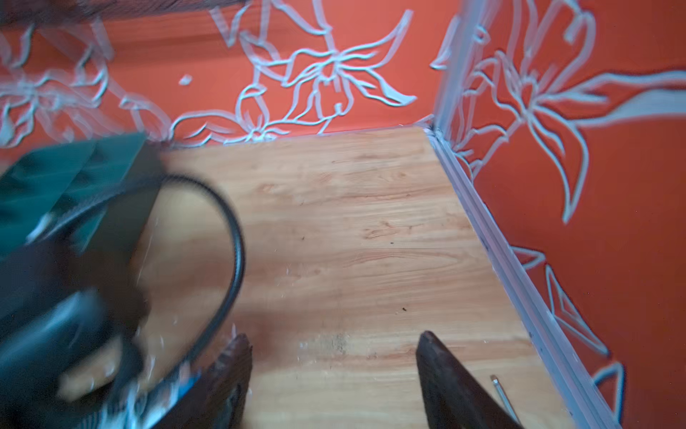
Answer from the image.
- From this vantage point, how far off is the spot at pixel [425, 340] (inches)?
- Around 3.4 in.
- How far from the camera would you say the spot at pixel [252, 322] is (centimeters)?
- Maybe 32.0 cm.
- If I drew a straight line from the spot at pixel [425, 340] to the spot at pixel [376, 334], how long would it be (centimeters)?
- Approximately 24.1 cm.
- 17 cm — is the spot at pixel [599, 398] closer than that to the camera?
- No.
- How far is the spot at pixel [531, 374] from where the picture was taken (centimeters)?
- It's about 27.0 cm away.
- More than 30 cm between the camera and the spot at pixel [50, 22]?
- Yes.
